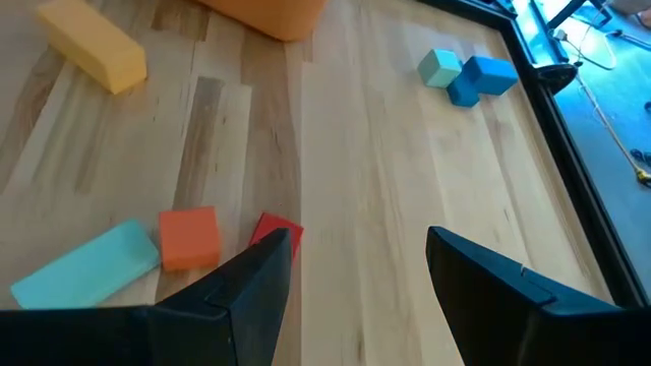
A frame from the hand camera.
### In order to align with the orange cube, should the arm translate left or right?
Left

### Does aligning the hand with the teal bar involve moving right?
No

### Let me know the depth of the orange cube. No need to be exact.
About 18 centimetres

